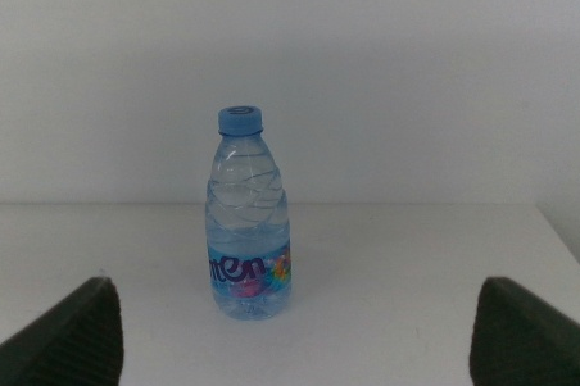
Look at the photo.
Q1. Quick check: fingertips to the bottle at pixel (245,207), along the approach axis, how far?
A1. Approx. 288mm.

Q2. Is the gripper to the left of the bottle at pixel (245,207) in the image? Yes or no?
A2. No.

